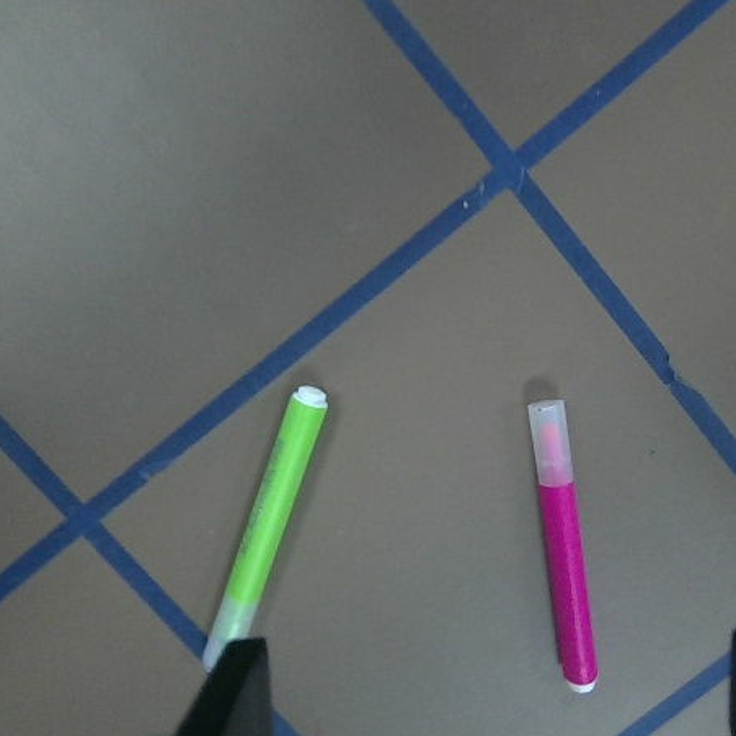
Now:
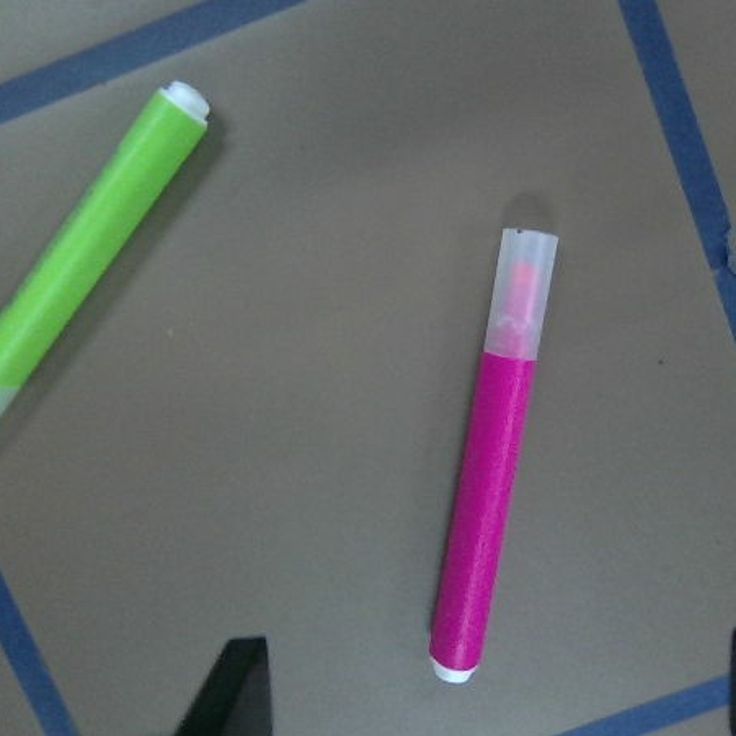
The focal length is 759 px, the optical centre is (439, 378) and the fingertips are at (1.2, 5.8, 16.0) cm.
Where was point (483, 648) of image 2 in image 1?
[598, 665]
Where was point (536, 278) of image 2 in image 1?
[557, 430]
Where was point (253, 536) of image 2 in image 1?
[429, 638]
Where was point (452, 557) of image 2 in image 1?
[560, 615]
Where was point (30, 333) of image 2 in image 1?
[260, 566]
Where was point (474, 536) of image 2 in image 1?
[569, 599]
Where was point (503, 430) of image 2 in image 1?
[567, 531]
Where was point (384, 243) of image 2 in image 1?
[454, 436]
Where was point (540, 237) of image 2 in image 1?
[552, 404]
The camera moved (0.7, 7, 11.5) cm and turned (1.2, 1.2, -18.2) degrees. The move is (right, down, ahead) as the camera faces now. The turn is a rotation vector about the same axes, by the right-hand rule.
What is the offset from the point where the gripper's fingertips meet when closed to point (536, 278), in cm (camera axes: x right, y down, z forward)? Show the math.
In image 1: (557, 430)
Lens distortion: small
Without the rotation = (557, 430) rotated by (-1.2, -1.2, 18.2) degrees = (517, 477)
Shift in y = 477 - 278 = 199 px
Pixels from centre = 477 - 378 = 99 px
Depth = (focal length × move down - pixels from centre × move ahead) / shift = (759 × 7 - 99 × 11.5) / 199 = (5313 - 1138.5) / 199 = 4174.5 / 199 = 21.0 cm
Right of the camera = (x - centre x) × depth / focal length = (536 - 439) × 21.0 / 759 = 2.7 cm
Down from the camera = (y - centre y) × depth / focal length = (278 - 378) × 21.0 / 759 = -2.8 cm
Offset = (right, down, depth) - fingertips = (2.7, -2.8, 21.0) - (1.2, 5.8, 16.0) = (1.5, -8.6, 5.0) cm
Between the fingers? no
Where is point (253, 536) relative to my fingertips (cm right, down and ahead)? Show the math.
In image 1: (429, 638)
Lens distortion: small
Without the rotation = (429, 638) rotated by (-1.2, -1.2, 18.2) degrees = (329, 637)
Shift in y = 637 - 536 = 101 px
Pixels from centre = 637 - 378 = 259 px
Depth = (focal length × move down - pixels from centre × move ahead) / shift = (759 × 7 - 259 × 11.5) / 101 = (5313 - 2978.5) / 101 = 2334.5 / 101 = 23.1 cm
Right of the camera = (x - centre x) × depth / focal length = (253 - 439) × 23.1 / 759 = -5.7 cm
Down from the camera = (y - centre y) × depth / focal length = (536 - 378) × 23.1 / 759 = 4.8 cm
Offset = (right, down, depth) - fingertips = (-5.7, 4.8, 23.1) - (1.2, 5.8, 16.0) = (-6.9, -1.0, 7.1) cm
Between the fingers? no
